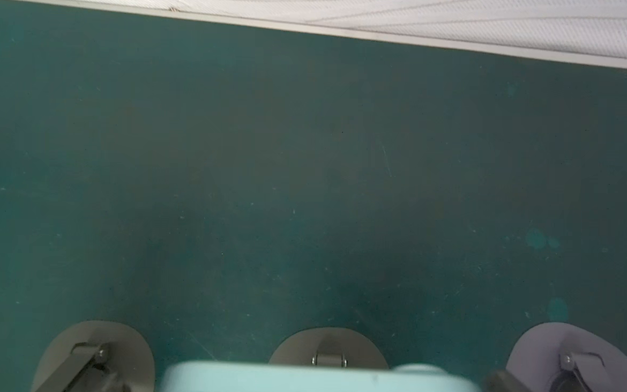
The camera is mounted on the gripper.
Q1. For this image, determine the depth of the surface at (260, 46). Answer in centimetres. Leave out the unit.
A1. 30.1

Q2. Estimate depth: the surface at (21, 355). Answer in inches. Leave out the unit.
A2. 9.5

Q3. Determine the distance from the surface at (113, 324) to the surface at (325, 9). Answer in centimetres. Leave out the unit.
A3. 27.9

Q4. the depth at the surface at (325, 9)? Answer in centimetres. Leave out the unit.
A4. 30.4

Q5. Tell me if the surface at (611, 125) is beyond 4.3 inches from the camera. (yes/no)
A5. Yes.

